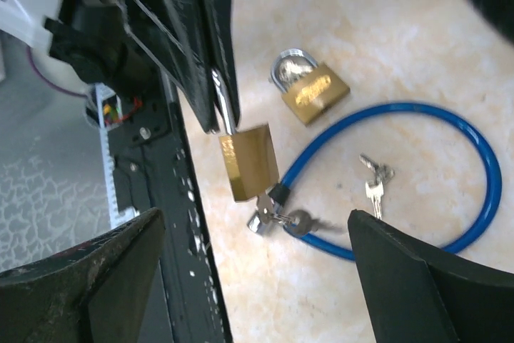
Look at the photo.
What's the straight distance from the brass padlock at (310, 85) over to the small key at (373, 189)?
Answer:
5.5 inches
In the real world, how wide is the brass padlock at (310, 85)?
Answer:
2.5 inches
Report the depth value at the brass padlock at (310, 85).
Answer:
14.4 inches
